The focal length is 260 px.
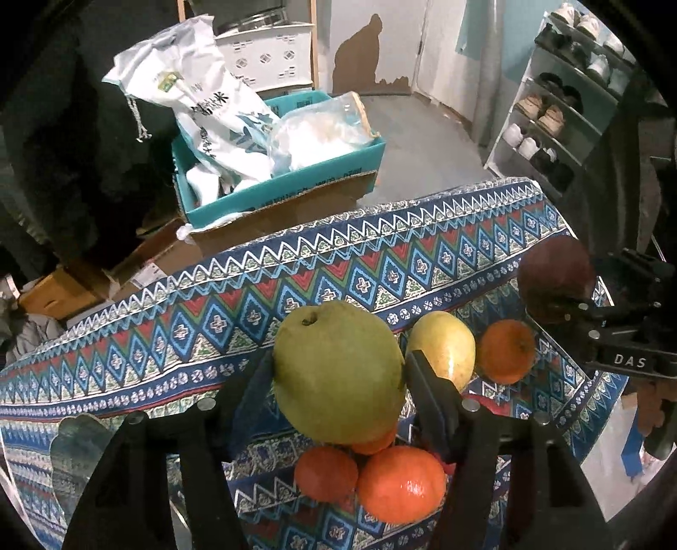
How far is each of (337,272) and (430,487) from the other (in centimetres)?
20.7

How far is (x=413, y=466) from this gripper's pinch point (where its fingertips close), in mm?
104

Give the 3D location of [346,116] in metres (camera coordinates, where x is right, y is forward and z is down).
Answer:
(0.016, 0.361, -0.276)

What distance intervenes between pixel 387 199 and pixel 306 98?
0.452 m

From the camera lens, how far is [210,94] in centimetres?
32.0

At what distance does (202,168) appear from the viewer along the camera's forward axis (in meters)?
0.389

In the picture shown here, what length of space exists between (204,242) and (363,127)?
31.6 centimetres

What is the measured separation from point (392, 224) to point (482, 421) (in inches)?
9.30

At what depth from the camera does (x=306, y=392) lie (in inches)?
3.50

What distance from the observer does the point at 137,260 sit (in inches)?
21.22

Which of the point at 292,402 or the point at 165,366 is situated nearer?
the point at 292,402

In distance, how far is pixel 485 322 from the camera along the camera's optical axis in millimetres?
255

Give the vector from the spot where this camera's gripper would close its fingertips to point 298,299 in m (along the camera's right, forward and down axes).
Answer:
(-0.036, 0.111, -0.021)

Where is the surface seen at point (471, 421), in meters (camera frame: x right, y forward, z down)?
(0.040, 0.063, 0.041)

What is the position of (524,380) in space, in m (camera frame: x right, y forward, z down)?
(0.209, 0.220, 0.106)

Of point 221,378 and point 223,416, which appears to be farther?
point 221,378

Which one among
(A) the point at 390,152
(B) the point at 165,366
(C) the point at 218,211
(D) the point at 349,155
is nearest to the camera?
(B) the point at 165,366

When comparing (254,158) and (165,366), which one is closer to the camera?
(165,366)

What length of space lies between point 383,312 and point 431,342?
0.242 ft

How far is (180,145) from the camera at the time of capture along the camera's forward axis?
37.6 centimetres

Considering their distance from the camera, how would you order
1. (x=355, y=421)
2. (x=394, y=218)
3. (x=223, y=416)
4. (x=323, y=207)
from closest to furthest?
(x=223, y=416), (x=355, y=421), (x=394, y=218), (x=323, y=207)

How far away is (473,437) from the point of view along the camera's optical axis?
0.056m

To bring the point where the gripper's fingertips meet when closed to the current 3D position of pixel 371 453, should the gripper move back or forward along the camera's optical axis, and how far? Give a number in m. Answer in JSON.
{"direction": "forward", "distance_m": 0.030}

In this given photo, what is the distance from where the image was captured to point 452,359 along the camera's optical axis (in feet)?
0.567

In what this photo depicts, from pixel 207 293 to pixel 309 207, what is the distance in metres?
0.265

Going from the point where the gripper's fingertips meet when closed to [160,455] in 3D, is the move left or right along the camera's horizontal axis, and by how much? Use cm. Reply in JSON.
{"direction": "left", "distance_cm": 5.6}

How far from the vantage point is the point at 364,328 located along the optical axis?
0.322 ft
